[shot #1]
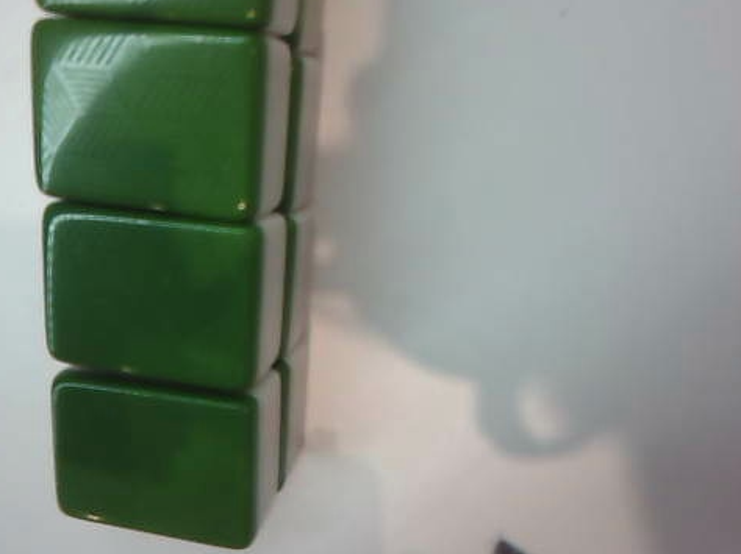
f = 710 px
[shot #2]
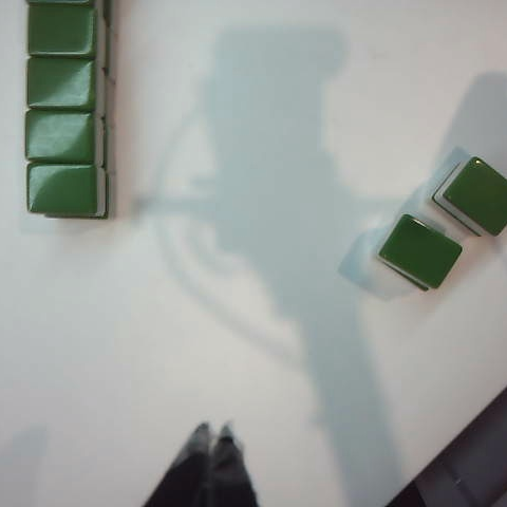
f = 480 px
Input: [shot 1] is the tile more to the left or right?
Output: left
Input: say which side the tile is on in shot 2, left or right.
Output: right
